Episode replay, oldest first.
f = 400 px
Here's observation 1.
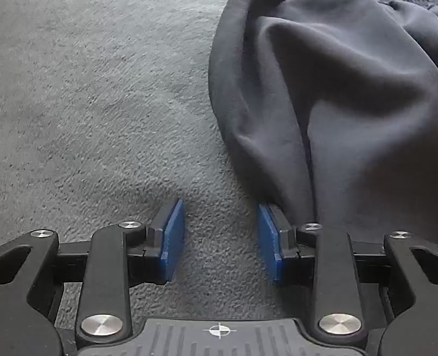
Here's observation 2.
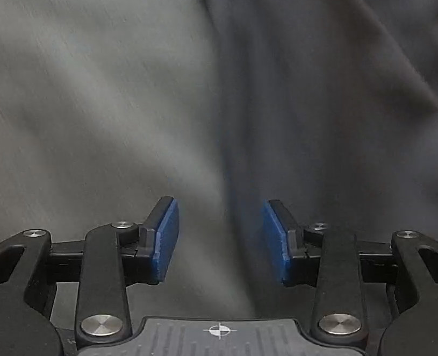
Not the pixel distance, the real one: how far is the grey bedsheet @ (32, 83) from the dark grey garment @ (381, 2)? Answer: The distance of the grey bedsheet @ (32, 83) from the dark grey garment @ (381, 2) is about 187 millimeters.
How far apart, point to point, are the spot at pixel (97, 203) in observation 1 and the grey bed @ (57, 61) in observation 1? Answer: In the real scene, the spot at pixel (97, 203) in observation 1 and the grey bed @ (57, 61) in observation 1 are separated by 86 millimeters, point to point.
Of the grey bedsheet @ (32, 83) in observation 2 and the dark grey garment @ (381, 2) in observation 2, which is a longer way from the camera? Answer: As for the grey bedsheet @ (32, 83) in observation 2 and the dark grey garment @ (381, 2) in observation 2, the farther away is the dark grey garment.
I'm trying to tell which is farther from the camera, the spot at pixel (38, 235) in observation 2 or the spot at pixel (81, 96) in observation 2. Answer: As for the spot at pixel (38, 235) in observation 2 and the spot at pixel (81, 96) in observation 2, the farther away is the spot at pixel (81, 96) in observation 2.
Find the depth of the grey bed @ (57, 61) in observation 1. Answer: The range from the camera to the grey bed @ (57, 61) in observation 1 is 188 millimeters.
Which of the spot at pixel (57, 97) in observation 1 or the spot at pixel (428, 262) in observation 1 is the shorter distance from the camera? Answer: Comparing the spot at pixel (57, 97) in observation 1 with the spot at pixel (428, 262) in observation 1, the nearer to the camera is the spot at pixel (428, 262) in observation 1.
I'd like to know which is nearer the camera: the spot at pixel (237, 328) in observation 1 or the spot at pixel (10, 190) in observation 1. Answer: Of the two, the spot at pixel (237, 328) in observation 1 and the spot at pixel (10, 190) in observation 1, the one nearest the camera is the spot at pixel (237, 328) in observation 1.
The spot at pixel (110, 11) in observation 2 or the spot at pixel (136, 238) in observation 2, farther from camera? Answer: From the camera's viewpoint, the farther of the spot at pixel (110, 11) in observation 2 and the spot at pixel (136, 238) in observation 2 is the spot at pixel (110, 11) in observation 2.
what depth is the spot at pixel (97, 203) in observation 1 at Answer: The image puts the spot at pixel (97, 203) in observation 1 at a depth of 153 millimeters.
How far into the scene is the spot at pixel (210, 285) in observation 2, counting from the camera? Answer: The spot at pixel (210, 285) in observation 2 sits 157 millimeters from the camera.
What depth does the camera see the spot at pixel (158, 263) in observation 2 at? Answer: The spot at pixel (158, 263) in observation 2 sits 96 millimeters from the camera.
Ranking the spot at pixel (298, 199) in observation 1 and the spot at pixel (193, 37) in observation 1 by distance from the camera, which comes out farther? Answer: Between the spot at pixel (298, 199) in observation 1 and the spot at pixel (193, 37) in observation 1, the one lying at greater depth is the spot at pixel (193, 37) in observation 1.
